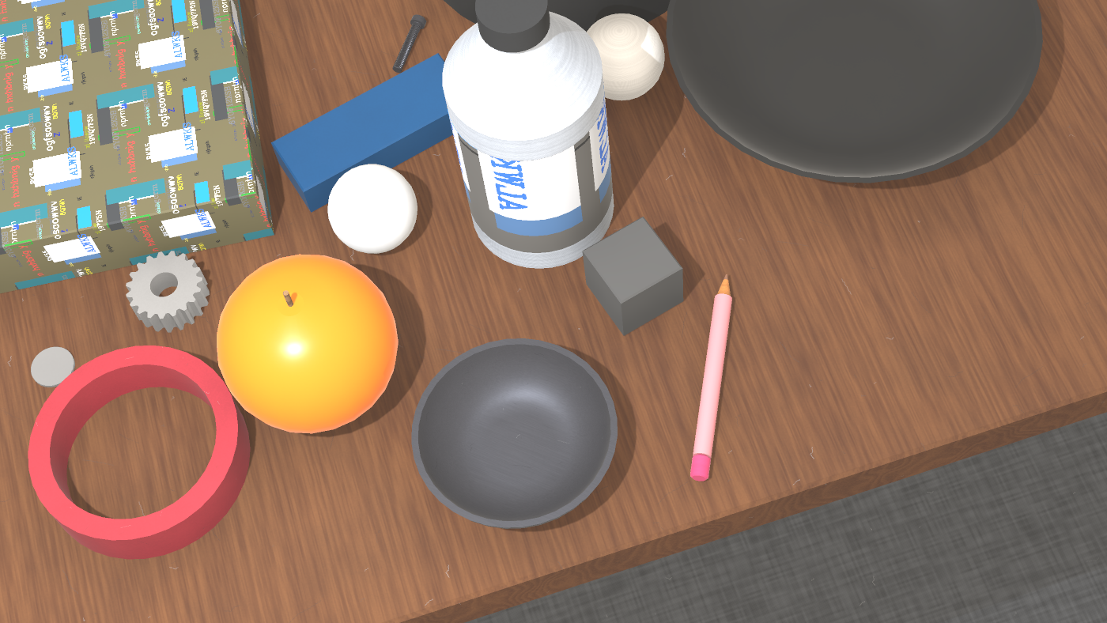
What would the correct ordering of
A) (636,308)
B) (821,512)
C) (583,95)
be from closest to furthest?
(583,95), (636,308), (821,512)

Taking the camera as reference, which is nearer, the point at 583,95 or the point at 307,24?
the point at 583,95

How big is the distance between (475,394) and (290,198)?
0.151m

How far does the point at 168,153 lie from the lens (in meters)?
0.842

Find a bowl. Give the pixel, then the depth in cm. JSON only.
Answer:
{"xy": [514, 433], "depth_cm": 79.9}

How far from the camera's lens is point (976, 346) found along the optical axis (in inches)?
31.75

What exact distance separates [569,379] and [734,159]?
0.490ft

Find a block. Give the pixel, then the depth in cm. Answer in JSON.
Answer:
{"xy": [633, 275], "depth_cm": 80.0}

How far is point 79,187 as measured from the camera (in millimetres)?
837

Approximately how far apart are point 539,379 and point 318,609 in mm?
143

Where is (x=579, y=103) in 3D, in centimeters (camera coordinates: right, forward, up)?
(1.1, 74.8, 8.8)

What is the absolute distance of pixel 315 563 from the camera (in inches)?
30.74

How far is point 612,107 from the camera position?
0.884 metres

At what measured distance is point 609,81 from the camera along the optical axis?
0.858m

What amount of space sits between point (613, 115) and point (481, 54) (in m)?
0.157

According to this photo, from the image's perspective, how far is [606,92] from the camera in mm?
865

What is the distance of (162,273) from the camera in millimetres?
842

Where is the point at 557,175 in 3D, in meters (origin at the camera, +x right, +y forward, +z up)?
(0.002, 0.775, 0.060)

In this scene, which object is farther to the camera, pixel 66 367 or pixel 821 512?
pixel 821 512
